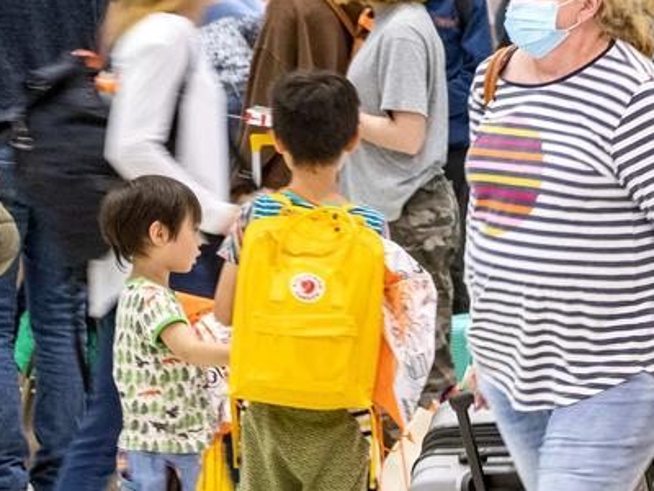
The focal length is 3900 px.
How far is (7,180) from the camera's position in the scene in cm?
1065

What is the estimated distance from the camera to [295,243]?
839 cm

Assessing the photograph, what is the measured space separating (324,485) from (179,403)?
0.62m

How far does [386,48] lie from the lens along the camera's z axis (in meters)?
11.0

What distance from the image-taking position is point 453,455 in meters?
7.81

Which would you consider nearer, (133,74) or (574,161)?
(574,161)

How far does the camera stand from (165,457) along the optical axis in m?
8.91

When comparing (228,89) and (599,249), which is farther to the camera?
(228,89)

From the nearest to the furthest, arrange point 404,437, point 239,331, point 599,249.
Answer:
point 599,249 < point 239,331 < point 404,437

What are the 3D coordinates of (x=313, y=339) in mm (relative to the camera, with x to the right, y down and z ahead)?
(-30, 200, 8326)

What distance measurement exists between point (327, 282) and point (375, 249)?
0.13 m

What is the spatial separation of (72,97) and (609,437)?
111 inches

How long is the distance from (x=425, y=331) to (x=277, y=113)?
693 millimetres

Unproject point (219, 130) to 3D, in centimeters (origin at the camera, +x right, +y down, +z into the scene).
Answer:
(-25, -27, 900)

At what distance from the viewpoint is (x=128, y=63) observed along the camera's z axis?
8.87m

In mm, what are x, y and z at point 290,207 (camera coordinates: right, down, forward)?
(-81, -84, 8543)

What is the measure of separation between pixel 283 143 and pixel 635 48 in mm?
1692

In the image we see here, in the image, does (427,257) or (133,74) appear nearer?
(133,74)

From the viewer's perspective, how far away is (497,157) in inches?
279

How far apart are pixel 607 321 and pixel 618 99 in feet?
1.29

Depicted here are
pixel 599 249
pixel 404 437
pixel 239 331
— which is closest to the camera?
pixel 599 249

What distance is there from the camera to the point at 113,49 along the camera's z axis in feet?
30.3

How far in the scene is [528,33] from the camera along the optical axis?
23.2ft
